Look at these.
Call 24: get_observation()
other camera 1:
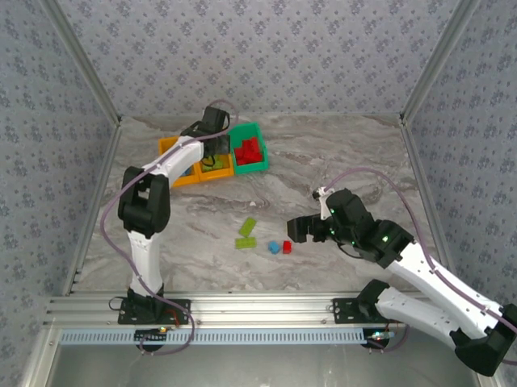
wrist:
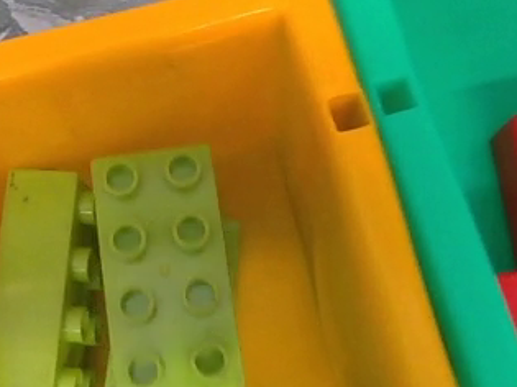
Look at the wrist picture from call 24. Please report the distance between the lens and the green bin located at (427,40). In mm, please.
Depth: 159mm.

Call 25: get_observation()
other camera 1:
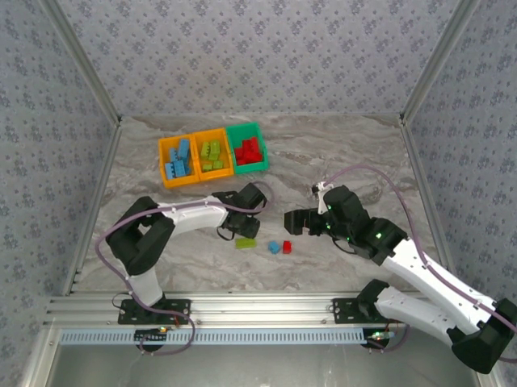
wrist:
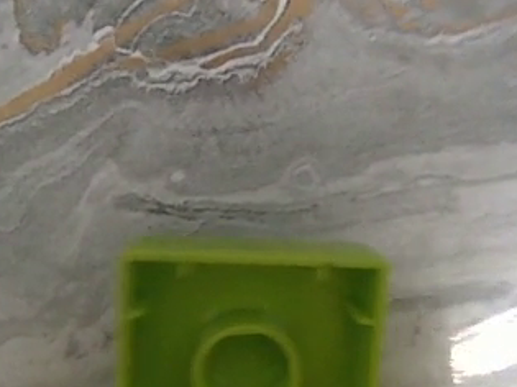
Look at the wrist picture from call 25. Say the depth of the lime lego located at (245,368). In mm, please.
I'd estimate 84mm.

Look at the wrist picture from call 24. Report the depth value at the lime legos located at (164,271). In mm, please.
It's about 162mm away.

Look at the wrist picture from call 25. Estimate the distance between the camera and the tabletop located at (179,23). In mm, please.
Its depth is about 84mm.

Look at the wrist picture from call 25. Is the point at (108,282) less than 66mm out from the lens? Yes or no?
No

